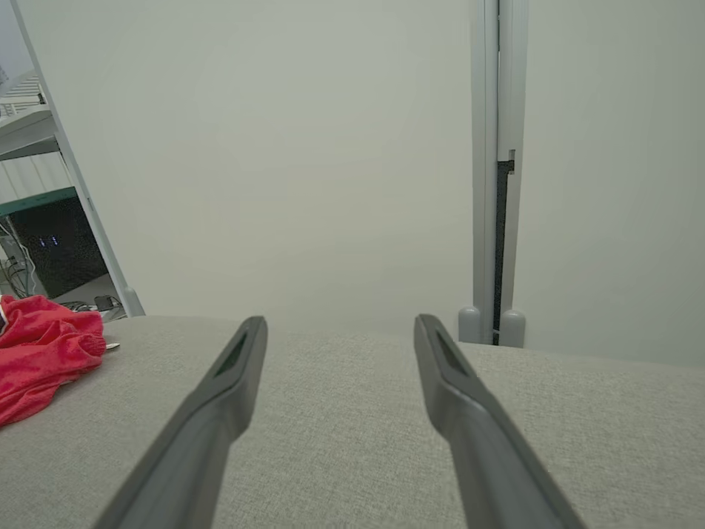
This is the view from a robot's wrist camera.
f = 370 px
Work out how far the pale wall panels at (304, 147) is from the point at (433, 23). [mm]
285
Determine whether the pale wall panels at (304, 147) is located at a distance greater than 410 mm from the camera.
Yes.
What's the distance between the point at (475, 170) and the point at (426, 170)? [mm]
77
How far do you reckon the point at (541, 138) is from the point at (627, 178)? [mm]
123
